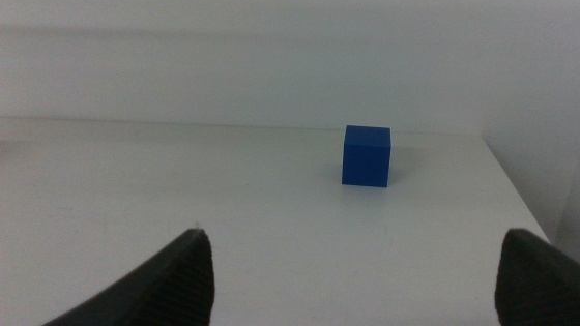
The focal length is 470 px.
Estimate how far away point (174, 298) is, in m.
0.10
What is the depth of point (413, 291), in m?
0.37
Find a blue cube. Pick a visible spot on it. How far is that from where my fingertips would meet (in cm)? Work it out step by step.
Where the fingertips would meet: pixel (353, 268), depth ≈ 11.9 cm
Blue cube: pixel (367, 155), depth ≈ 49.8 cm
Forward = object depth − fingertip depth = 49.8 − 11.9 = 37.9 cm
Right of the fingertips ≈ 3.8 cm
Down from the fingertips ≈ -1.8 cm
Straight-line distance = √(forward² + right² + down²) = √(37.9² + 3.8² + (-1.8)²) = 38.1 cm
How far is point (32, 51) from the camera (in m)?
0.61
